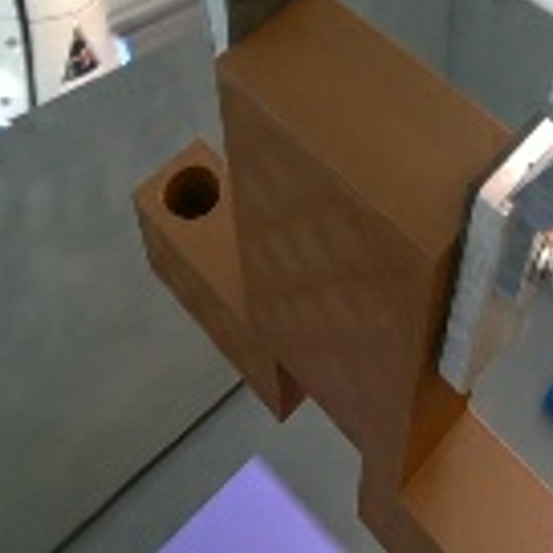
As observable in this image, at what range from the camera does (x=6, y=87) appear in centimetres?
62.8

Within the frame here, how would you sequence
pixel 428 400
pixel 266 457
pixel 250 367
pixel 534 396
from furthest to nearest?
pixel 534 396, pixel 266 457, pixel 250 367, pixel 428 400

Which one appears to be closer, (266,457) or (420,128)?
(420,128)

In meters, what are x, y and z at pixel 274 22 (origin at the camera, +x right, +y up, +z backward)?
(0.000, 0.044, -0.156)

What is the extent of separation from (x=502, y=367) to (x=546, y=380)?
0.130 ft

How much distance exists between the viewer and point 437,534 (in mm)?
168

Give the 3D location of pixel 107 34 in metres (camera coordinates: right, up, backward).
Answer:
(-0.167, 0.179, -0.666)

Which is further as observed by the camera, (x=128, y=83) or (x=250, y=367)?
(x=128, y=83)

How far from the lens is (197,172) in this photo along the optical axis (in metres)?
0.245

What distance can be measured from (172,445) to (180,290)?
27.4 centimetres

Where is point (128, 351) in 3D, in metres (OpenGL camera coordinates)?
(-0.109, -0.043, -0.477)

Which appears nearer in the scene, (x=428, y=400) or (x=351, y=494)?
(x=428, y=400)

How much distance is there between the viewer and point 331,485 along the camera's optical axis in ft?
1.564

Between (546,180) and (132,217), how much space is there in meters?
0.412

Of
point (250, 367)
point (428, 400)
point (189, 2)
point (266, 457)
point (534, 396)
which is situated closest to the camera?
point (428, 400)

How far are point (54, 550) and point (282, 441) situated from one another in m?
0.177

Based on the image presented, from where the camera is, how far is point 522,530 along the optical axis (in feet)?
0.548

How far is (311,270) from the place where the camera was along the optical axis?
0.154 m

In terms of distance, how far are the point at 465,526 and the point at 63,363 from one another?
0.344m

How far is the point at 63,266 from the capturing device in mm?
453

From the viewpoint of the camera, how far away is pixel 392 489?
17.4 centimetres

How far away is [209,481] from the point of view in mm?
478
